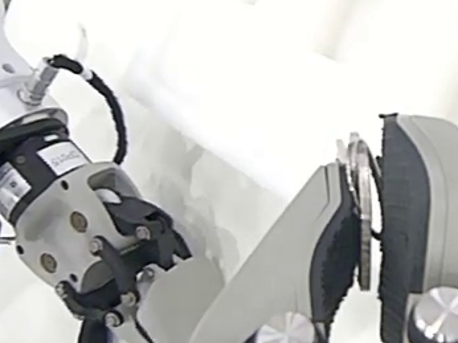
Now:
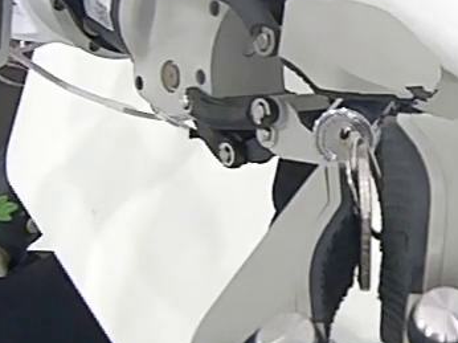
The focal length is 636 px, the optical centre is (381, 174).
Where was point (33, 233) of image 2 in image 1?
out of view
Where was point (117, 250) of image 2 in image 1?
out of view
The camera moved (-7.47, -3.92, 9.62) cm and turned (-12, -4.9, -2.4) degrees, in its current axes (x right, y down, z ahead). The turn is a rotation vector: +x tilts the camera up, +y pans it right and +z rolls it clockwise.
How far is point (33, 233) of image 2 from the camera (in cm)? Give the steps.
Match in image 1: out of view, so can't triangulate
Depth ≈ 81.9 cm
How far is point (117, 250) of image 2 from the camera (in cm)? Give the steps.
Match in image 1: out of view, so can't triangulate
Depth ≈ 49.0 cm
